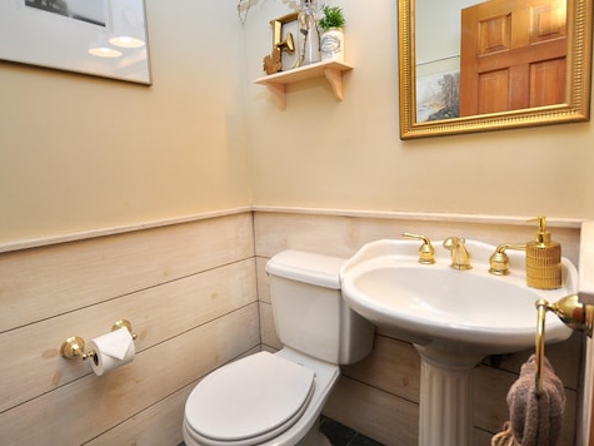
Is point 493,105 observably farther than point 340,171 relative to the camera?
No

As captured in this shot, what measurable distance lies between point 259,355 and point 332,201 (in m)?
0.68

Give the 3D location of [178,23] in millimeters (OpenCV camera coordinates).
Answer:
(-482, -811, 1371)

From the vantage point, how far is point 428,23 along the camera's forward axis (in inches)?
43.3

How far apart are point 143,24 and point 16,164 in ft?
2.17

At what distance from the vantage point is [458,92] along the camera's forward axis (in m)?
1.08

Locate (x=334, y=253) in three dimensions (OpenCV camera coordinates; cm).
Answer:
(16, 12, 144)

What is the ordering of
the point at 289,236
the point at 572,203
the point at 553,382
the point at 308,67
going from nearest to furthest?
the point at 553,382
the point at 572,203
the point at 308,67
the point at 289,236

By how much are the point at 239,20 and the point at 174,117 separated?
23.6 inches

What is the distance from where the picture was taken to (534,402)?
1.41 feet

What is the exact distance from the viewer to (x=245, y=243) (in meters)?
1.68

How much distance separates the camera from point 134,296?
1.29 m

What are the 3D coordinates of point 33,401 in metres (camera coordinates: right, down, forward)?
(-0.80, 0.54, 1.07)

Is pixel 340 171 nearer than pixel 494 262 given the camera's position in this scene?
No

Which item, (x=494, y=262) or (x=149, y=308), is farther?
(x=149, y=308)

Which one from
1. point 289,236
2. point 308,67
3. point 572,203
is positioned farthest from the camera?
point 289,236

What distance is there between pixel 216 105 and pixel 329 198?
65cm

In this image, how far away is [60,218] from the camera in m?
1.11

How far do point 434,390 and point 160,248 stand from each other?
3.48ft

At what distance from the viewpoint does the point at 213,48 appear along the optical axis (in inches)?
58.9

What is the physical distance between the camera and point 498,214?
1.07 m

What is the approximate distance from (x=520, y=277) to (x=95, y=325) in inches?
53.2

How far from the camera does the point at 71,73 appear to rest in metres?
1.09
